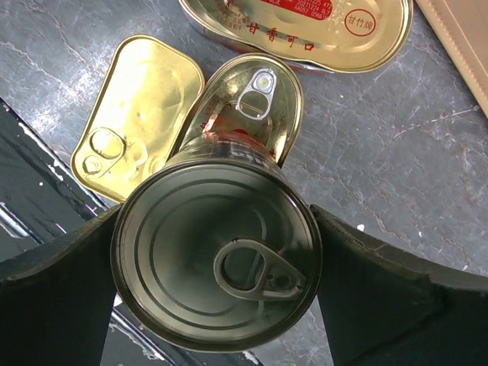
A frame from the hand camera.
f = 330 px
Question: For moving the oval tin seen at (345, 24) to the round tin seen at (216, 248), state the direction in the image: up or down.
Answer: down

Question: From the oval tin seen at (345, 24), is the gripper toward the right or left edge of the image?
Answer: left

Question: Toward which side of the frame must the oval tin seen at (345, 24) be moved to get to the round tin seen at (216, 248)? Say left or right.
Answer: left

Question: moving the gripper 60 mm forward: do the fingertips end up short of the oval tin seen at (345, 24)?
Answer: yep

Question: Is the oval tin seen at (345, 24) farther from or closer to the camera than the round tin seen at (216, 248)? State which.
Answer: farther

